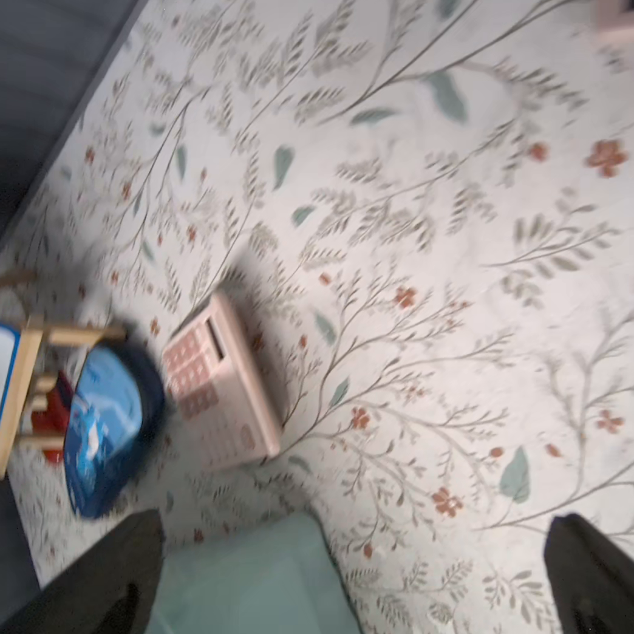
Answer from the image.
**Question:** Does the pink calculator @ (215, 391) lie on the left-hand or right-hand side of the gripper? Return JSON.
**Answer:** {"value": "left"}

